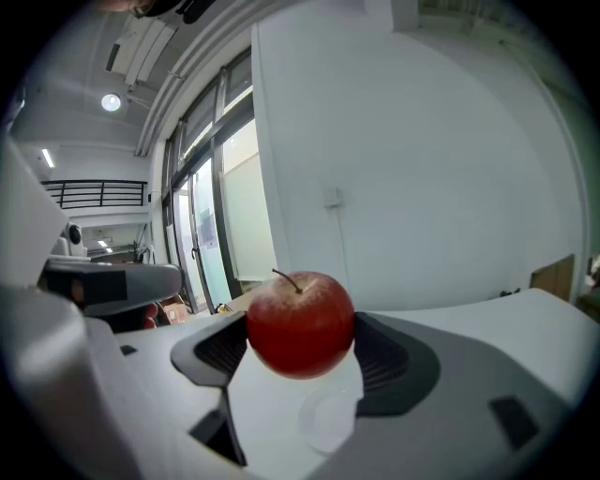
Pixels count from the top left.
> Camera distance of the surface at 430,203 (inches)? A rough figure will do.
17 in
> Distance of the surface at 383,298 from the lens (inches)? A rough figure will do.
22 in
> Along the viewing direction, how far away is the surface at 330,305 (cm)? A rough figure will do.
7 cm
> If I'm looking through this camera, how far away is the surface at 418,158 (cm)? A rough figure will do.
43 cm
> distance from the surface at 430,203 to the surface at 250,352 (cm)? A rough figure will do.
85 cm
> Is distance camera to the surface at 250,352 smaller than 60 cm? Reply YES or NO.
YES
